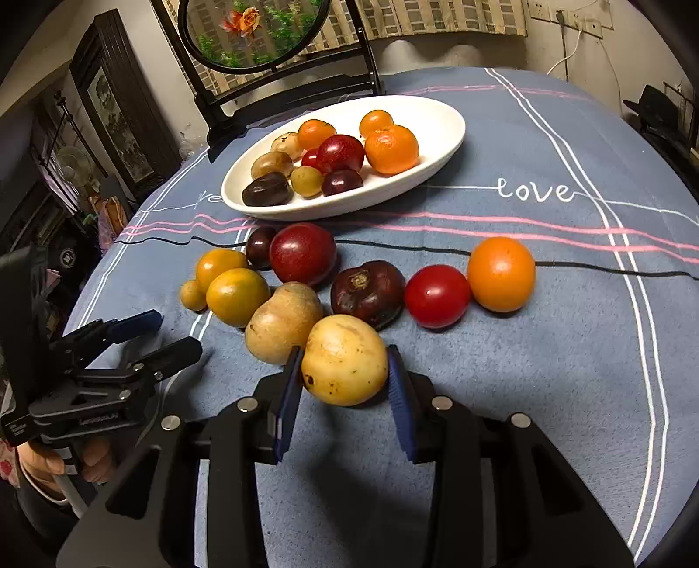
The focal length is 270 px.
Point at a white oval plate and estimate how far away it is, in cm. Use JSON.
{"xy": [441, 131], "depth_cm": 22.1}
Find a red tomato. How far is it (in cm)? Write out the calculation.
Pixel: (436, 296)
Endpoints: (414, 273), (460, 319)
Apparent size = √((460 - 414)² + (319 - 273)²) = 65 px
True size ≈ 3.1 cm
Distance = focal length × true size / apparent size = 270 × 3.1 / 65 = 12.9 cm
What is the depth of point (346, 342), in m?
0.103
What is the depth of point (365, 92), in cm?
43.4
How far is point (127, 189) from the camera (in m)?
1.369
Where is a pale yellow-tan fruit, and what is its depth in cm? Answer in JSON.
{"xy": [344, 359], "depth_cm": 10.0}
